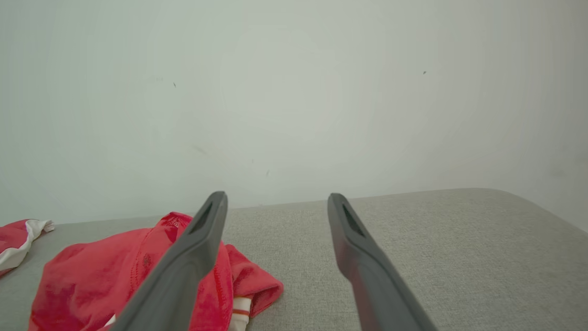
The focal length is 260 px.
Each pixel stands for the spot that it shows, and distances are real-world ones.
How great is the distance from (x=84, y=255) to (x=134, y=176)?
0.521 meters

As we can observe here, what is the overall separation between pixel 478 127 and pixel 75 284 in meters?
0.740

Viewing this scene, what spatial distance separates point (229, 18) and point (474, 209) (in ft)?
1.881

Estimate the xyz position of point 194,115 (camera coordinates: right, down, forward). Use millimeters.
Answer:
(-238, -119, 614)

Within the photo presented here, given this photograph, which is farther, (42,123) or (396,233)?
(42,123)

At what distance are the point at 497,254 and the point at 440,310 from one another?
0.118 metres

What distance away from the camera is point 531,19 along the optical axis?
0.533m

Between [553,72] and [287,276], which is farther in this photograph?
[553,72]

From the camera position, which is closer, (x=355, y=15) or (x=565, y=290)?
(x=565, y=290)

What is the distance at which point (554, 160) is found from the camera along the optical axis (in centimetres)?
61.2

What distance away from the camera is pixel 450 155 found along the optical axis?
61.9cm

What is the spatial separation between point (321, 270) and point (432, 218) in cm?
19.0

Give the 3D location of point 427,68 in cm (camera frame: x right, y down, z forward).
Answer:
(28.0, -20.4, 56.8)

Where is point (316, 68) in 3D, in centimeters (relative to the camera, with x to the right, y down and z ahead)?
(4.7, -20.9, 57.6)

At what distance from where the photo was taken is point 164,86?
596 mm

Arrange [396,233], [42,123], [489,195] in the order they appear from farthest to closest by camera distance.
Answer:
[42,123] > [489,195] > [396,233]

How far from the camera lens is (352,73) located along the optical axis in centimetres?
57.6

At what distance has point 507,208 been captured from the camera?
14.92 inches

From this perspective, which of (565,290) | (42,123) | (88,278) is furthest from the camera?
(42,123)

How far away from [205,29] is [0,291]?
1.846 ft

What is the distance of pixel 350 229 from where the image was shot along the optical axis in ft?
0.289

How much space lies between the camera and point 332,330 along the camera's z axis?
0.681 feet

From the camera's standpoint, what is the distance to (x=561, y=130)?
591mm
